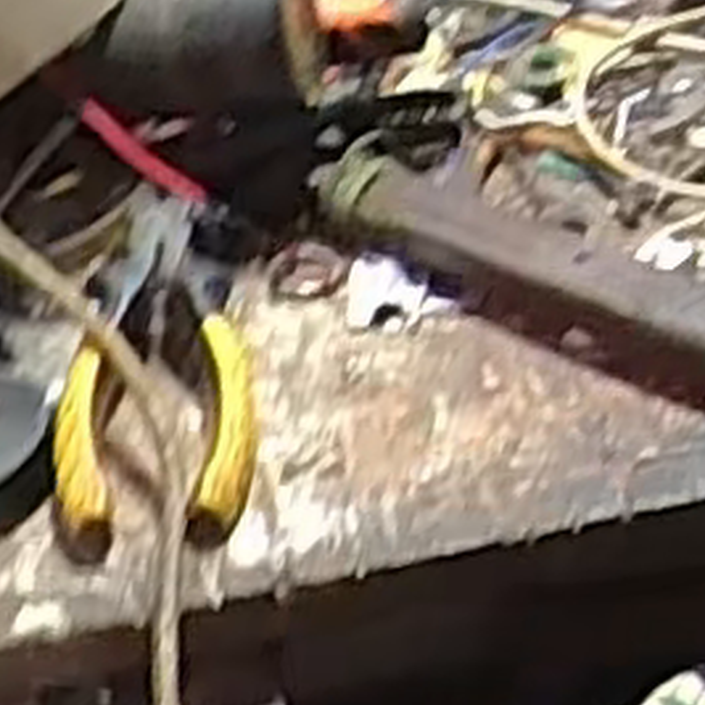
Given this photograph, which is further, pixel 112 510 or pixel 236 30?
pixel 236 30

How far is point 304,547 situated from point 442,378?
0.088m

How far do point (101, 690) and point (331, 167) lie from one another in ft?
0.730

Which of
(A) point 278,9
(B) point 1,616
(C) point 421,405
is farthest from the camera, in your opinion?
(A) point 278,9

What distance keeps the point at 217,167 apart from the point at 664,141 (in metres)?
0.170

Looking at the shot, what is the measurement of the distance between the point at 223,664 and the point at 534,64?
0.317 metres

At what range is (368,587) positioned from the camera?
19.24 inches

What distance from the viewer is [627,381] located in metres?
0.538

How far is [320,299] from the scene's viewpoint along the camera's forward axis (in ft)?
1.973

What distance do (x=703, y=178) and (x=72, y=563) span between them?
0.916ft

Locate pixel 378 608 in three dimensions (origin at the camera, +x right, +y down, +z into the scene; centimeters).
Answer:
(0.8, 7.5, 49.2)

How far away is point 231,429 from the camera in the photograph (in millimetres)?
523

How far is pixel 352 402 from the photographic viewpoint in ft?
1.807

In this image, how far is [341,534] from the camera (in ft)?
1.634

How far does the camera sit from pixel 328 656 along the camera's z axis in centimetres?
49.9

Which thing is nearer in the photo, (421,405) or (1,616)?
(1,616)

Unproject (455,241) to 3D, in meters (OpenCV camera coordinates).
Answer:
(0.036, -0.038, 0.584)

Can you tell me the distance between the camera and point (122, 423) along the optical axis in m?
0.550

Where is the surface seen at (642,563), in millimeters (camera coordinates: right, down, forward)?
(88, 64, 504)

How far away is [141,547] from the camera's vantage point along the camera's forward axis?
1.654 ft

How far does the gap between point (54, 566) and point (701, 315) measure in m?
0.213

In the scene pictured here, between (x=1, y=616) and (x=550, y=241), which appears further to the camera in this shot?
(x=550, y=241)

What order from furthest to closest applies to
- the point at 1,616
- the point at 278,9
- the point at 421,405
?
1. the point at 278,9
2. the point at 421,405
3. the point at 1,616
